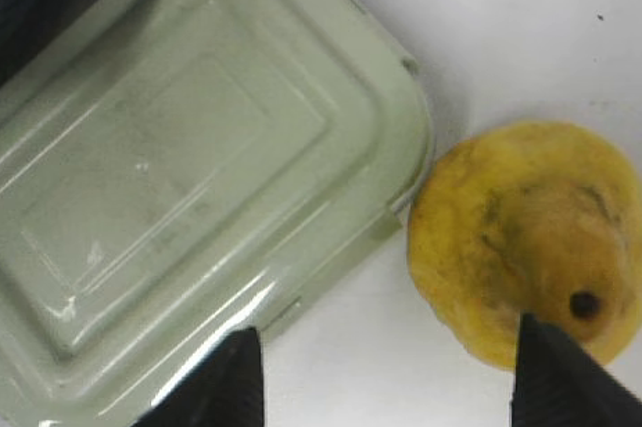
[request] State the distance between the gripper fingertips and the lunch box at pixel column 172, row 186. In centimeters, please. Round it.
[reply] 9
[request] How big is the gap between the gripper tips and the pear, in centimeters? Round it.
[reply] 5
